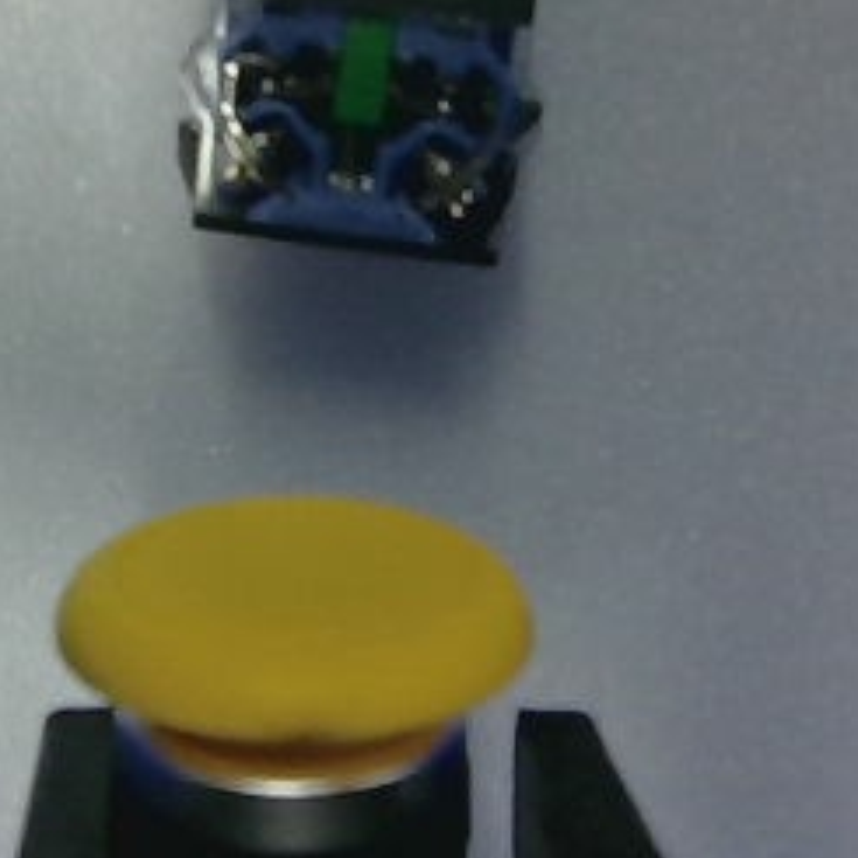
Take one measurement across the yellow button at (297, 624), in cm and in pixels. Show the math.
Actual size ≈ 3.8 cm
Endpoints: (71, 662), (520, 587)
Size in pixels = √((520 - 71)² + (662 - 587)²) = 455 px
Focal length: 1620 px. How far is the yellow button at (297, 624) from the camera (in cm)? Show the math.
Distance = focal length × actual size / size in pixels = 1620 × 3.8 / 455 = 13.5 cm
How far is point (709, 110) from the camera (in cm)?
19.5
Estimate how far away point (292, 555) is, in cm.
14.0
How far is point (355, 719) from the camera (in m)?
0.121
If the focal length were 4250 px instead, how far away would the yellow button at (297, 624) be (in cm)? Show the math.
Distance = focal length × actual size / size in pixels = 4250 × 3.8 / 455 = 35.5 cm
